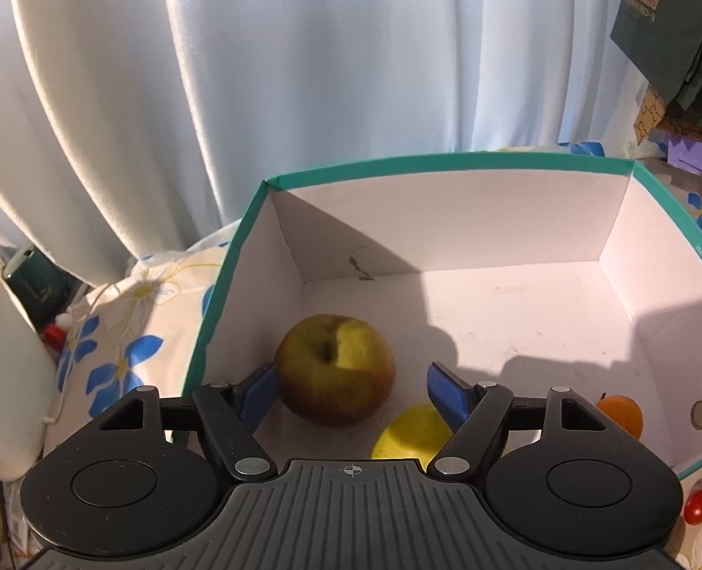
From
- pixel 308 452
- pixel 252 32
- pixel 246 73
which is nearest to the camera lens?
pixel 308 452

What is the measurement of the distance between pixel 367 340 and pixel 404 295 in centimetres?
9.0

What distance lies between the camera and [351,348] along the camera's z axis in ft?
0.575

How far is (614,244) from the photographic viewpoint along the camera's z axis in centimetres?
22.3

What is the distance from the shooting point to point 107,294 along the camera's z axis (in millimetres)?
334

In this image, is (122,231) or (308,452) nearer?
(308,452)

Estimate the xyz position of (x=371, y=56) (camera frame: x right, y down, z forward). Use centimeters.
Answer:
(2.2, -24.5, 30.2)

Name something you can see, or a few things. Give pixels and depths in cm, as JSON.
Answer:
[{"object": "orange", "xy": [622, 412], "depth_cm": 13.1}, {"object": "yellow fruit", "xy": [412, 433], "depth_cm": 14.1}, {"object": "greenish apple", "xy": [335, 369], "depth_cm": 17.0}, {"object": "teal-rimmed box", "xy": [441, 161], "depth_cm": 20.1}]

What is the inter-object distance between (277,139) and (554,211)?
28.1 cm

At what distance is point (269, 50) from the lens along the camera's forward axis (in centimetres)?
26.2

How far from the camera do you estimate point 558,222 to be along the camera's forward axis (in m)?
0.224

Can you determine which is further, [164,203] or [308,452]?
[164,203]

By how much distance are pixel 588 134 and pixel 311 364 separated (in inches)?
22.06

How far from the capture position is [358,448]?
190 millimetres

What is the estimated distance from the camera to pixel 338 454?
7.41 inches

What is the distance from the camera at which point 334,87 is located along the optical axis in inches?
12.53

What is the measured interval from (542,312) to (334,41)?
0.318m

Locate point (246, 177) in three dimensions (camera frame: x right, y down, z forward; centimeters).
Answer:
(-11.7, -12.0, 35.3)
